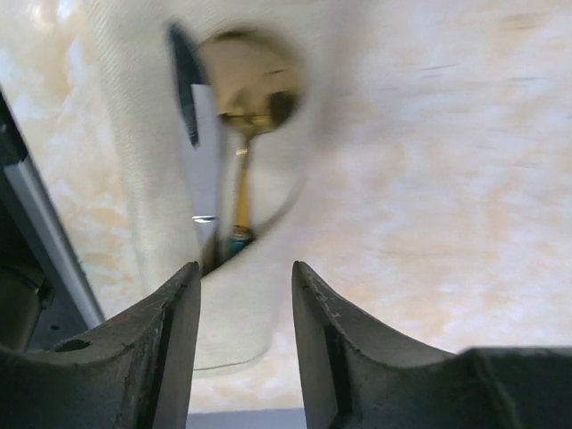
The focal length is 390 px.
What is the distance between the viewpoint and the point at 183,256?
0.195m

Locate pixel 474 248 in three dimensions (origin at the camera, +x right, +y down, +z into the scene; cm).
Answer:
(11.9, 2.2, 25.4)

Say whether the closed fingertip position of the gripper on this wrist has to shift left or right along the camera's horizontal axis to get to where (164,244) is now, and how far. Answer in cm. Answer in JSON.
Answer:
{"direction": "left", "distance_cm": 4.5}

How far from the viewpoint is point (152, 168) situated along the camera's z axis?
0.155 metres

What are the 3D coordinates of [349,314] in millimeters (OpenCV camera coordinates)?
(15, 24, 96)

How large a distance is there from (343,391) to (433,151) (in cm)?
15.5

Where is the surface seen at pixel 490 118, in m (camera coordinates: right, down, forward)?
(0.095, -0.045, 0.188)

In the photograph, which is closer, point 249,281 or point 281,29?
point 281,29

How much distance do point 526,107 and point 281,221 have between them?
125mm

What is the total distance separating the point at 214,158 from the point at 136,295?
0.138 metres

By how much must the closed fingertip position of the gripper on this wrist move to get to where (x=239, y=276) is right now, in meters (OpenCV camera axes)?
(-0.010, 0.012, 0.058)

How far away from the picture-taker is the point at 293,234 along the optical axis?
0.221 meters

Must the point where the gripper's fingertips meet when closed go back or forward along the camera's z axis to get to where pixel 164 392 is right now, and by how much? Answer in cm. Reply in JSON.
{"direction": "back", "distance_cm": 6.4}

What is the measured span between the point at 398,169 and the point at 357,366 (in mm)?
155

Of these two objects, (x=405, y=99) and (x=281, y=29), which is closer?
(x=281, y=29)

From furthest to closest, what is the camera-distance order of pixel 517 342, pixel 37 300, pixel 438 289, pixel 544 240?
pixel 517 342
pixel 438 289
pixel 544 240
pixel 37 300

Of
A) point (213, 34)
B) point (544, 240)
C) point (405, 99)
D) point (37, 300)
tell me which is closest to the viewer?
point (213, 34)

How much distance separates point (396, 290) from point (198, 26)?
0.220m

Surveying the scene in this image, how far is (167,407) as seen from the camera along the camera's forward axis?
8.8cm

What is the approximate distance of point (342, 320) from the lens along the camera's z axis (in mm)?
91

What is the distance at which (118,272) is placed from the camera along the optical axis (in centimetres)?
23.2

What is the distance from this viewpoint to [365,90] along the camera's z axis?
170 millimetres

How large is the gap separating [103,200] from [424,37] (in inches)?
6.54

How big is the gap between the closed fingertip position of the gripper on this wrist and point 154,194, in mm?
54

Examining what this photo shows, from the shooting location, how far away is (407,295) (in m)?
0.282

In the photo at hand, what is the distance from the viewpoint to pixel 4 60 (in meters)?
0.142
